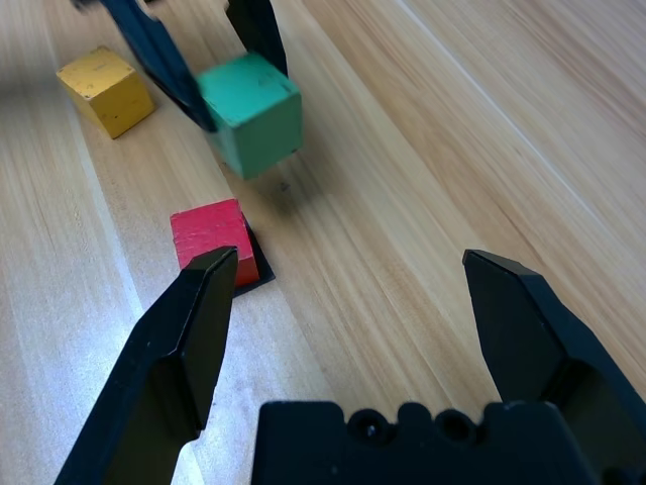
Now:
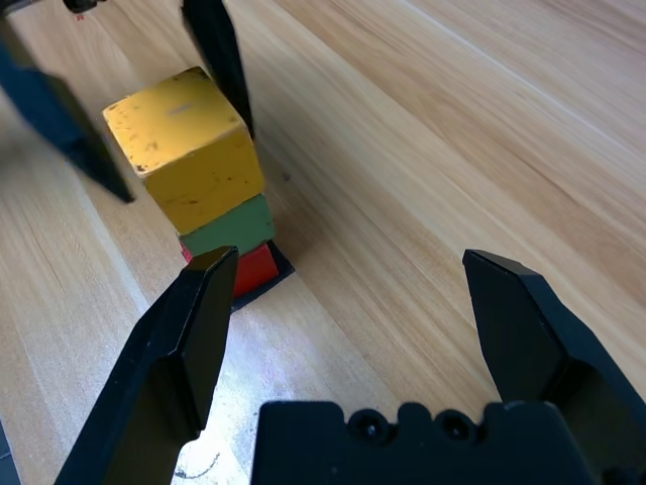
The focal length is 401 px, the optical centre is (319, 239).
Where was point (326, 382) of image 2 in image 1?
[283, 387]
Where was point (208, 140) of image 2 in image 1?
moved
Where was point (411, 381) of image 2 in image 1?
[359, 401]
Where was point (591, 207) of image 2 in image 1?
[557, 272]
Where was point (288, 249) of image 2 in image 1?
[272, 256]
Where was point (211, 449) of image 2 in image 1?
hidden
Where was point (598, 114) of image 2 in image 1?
[583, 185]
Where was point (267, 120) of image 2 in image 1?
hidden
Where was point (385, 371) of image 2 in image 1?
[338, 387]
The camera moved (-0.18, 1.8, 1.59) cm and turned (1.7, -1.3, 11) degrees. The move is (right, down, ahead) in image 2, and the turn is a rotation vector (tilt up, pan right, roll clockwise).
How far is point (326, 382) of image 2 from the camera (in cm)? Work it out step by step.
Match in image 1: (283, 387)
Lens distortion: small
Without the rotation = (283, 387) rotated by (-1.7, 1.3, -11) degrees = (322, 404)
Shift in y = 404 - 382 = 22 px
Pixels from centre = 404 - 239 = 165 px
Depth = (focal length * move down - pixels from centre * move ahead) / shift = (401 * 1.8 - 165 * 1.59) / 22 = (721.8 - 262.35) / 22 = 459.45 / 22 = 20.9 cm
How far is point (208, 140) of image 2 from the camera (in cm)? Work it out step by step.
Match in image 1: it moved, so can't triangulate
Depth ≈ 13.6 cm
